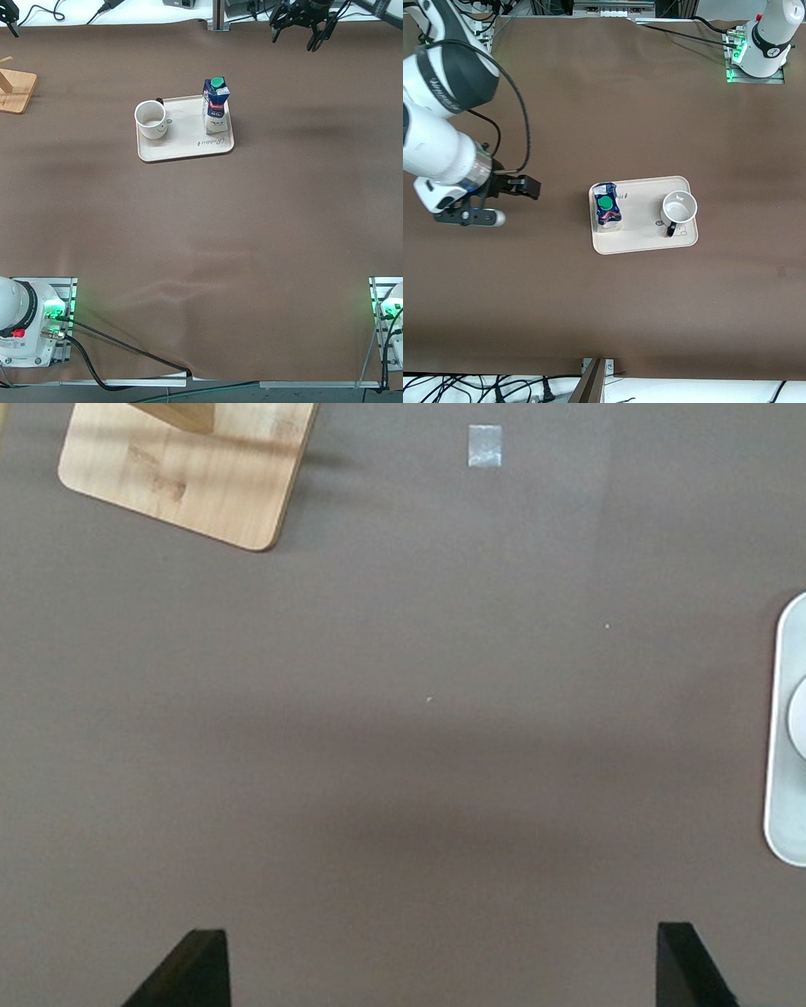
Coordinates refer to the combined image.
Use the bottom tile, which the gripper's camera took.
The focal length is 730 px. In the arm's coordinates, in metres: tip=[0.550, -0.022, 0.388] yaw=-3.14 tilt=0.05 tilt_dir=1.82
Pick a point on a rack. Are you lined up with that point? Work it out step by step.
Rack: at (169, 416)
Spot straight below the gripper: (474, 679)
Gap right in the picture ≈ -0.197 m
Gap up in the picture ≈ 0.185 m
Picture right, in the arm's axes = (cos(yaw), sin(yaw)) = (cos(-3.14), sin(-3.14)) = (-1.000, -0.002)
Picture up, in the arm's axes = (-sin(yaw), cos(yaw)) = (0.002, -1.000)
Move = gap right · picture right + gap up · picture up = -0.197 · (-1.000, -0.002) + 0.185 · (0.002, -1.000) = (0.197, -0.185) m
Goal = tip + move = (0.550, -0.022) + (0.197, -0.185) = (0.747, -0.207) m
Length of the move = √(0.197² + (-0.185)²) = 0.270 m
Lined up (within 0.02 m)? 0.270 ≥ 0.02, so no
